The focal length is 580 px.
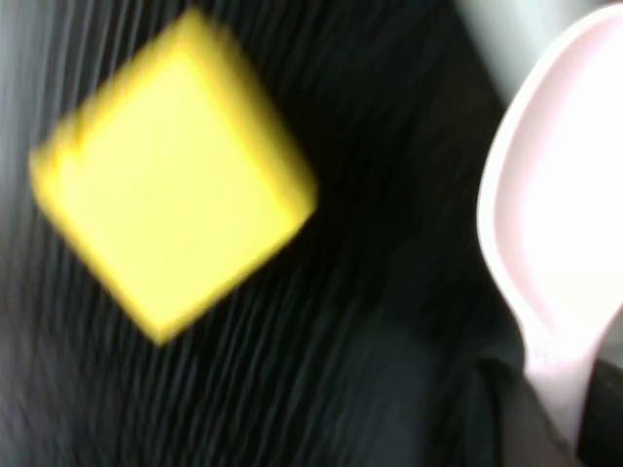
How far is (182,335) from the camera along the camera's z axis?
0.569 ft

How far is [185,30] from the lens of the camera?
0.485 feet

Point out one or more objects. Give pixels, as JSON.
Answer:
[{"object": "pink spoon", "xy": [565, 223]}, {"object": "yellow cube", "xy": [174, 176]}]
